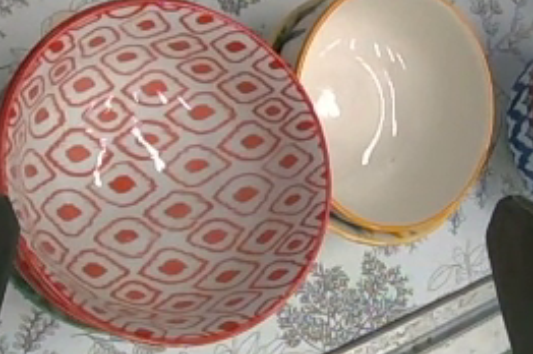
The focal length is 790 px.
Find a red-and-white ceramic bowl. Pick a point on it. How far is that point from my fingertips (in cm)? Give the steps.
Where the fingertips would meet: at (248, 214), depth ≈ 14.9 cm
Red-and-white ceramic bowl: at (157, 155), depth ≈ 31.1 cm
Ahead = object depth - fingertip depth = 31.1 - 14.9 = 16.2 cm
Right of the fingertips ≈ -4.0 cm
Down from the fingertips ≈ -0.3 cm
Total distance = √(ahead² + right² + down²) = √(16.2² + (-4.0)² + (-0.3)²) = 16.7 cm
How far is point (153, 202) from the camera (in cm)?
30.7
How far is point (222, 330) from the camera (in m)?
0.256
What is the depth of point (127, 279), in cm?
28.5
